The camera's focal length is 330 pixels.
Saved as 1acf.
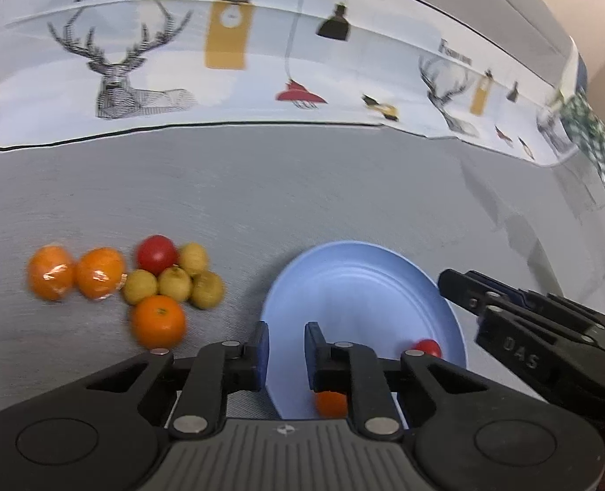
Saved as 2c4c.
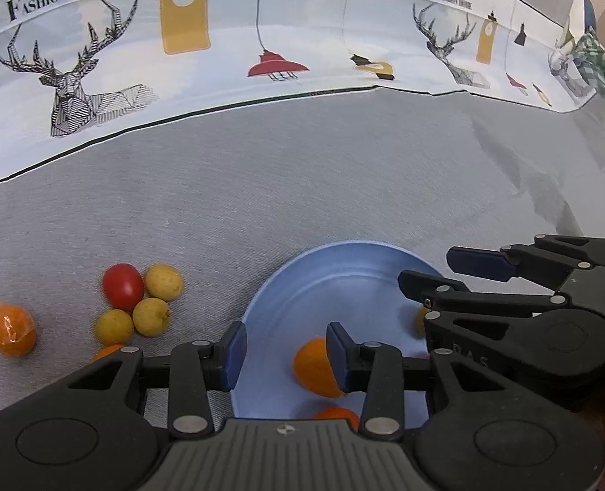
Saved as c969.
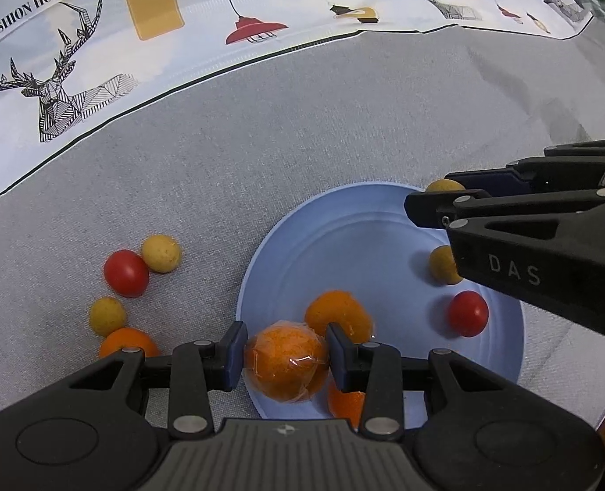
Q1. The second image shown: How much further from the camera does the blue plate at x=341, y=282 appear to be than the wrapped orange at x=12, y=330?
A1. The blue plate at x=341, y=282 sits 0.100 m further back.

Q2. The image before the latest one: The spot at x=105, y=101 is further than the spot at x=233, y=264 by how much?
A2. 0.043 m.

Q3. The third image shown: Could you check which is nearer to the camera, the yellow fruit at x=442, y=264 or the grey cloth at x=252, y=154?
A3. The yellow fruit is closest.

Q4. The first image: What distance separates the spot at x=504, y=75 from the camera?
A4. Somewhere near 0.641 m.

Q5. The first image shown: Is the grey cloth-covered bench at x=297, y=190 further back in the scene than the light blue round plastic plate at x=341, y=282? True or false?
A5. True.

